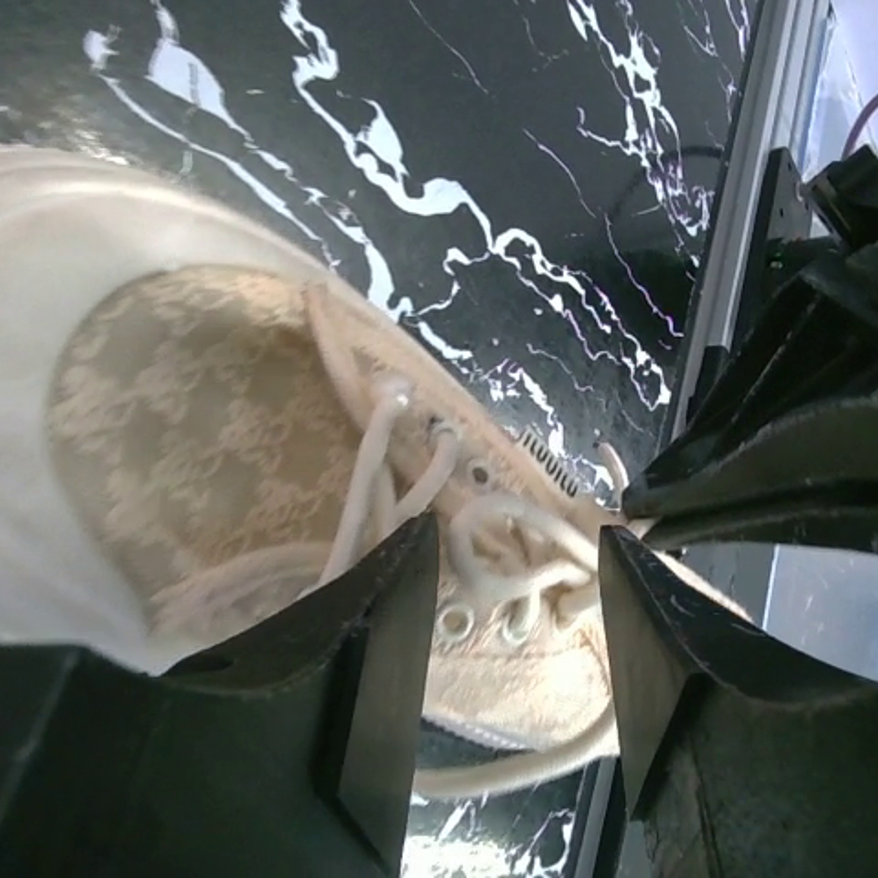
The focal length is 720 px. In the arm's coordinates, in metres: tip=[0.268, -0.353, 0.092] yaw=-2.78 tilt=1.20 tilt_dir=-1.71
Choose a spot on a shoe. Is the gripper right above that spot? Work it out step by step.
Shoe: pixel (187, 421)
Spot straight below the gripper: (469, 536)
Offset right in the image: about -0.052 m
Offset up in the image: about 0.022 m
Image right, in the arm's axes = (cos(yaw), sin(yaw)) = (cos(-2.78), sin(-2.78)) = (-0.935, -0.354)
Image up, in the arm's axes = (-sin(yaw), cos(yaw)) = (0.354, -0.935)
Move = offset right * image right + offset up * image up = -0.052 * (-0.935, -0.354) + 0.022 * (0.354, -0.935) = (0.056, -0.002) m
Goal = tip + move = (0.268, -0.353) + (0.056, -0.002) = (0.324, -0.355) m
Length of the move = sqrt(0.056^2 + (-0.002)^2) = 0.056 m
Lined up (within 0.02 m)? 0.056 >= 0.02, so no
